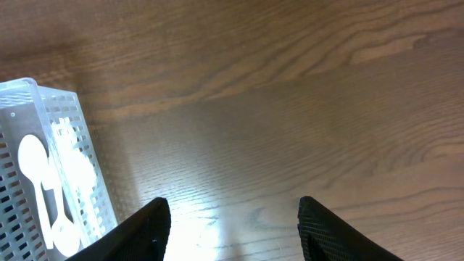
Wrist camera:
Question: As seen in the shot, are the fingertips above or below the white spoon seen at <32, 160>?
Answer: Below

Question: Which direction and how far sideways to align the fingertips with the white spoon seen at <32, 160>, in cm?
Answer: Left 27.7 cm

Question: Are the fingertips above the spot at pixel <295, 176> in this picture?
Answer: No

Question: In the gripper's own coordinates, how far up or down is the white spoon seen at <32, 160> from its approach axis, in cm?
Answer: Down 10.4 cm

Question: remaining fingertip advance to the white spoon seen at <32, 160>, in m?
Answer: 0.205 m

